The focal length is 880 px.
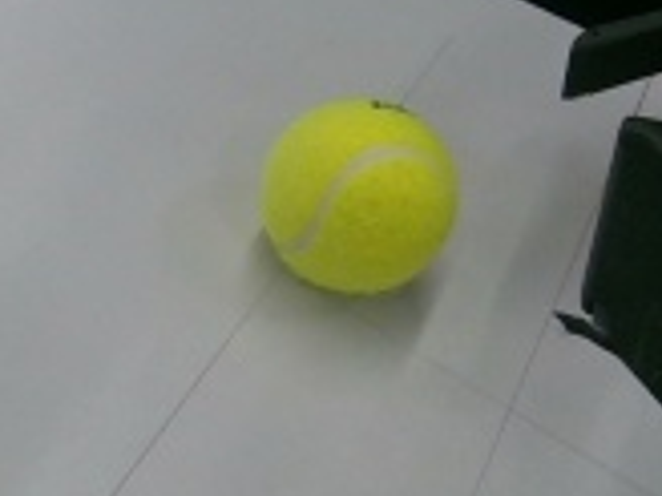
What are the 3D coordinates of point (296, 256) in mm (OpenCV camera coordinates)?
(-13, 3, 296)

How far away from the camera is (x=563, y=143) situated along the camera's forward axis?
1.392 feet

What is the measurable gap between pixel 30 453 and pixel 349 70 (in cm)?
23.7

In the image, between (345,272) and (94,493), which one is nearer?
(94,493)

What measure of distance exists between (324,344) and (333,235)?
0.04m

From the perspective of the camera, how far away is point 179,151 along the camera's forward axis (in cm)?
34.5

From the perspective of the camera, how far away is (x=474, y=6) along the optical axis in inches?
18.82

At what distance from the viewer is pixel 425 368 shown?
12.48 inches

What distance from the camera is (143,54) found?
0.38 meters

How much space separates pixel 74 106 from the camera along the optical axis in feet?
1.12

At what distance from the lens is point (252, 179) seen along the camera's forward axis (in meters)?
0.35

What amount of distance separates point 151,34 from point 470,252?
0.17 metres

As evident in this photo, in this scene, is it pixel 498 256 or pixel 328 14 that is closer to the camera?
pixel 498 256

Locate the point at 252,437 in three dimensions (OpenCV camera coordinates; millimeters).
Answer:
(-26, 60, 277)

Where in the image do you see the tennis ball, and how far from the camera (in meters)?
(361,195), 0.280 meters

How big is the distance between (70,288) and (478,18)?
0.919 feet

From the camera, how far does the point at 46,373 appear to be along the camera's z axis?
10.48 inches
